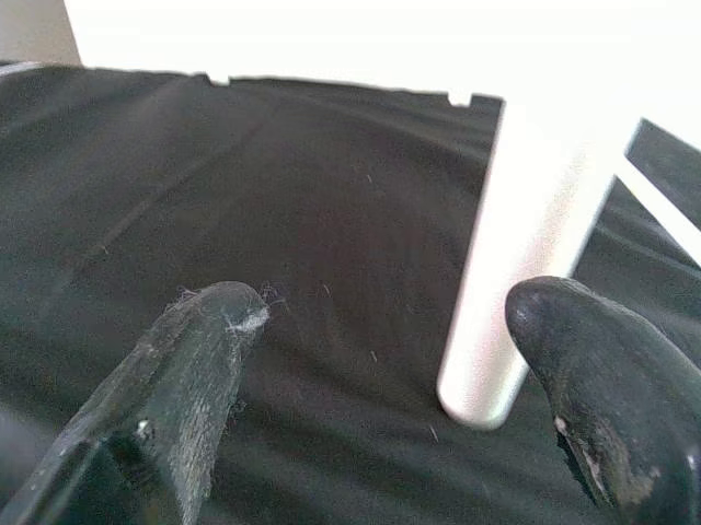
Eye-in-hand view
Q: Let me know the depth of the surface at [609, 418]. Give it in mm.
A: 67 mm
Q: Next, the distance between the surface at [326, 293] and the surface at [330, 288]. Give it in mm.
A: 6 mm
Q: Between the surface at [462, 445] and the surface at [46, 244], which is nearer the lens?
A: the surface at [462, 445]
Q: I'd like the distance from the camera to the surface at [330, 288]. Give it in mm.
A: 293 mm
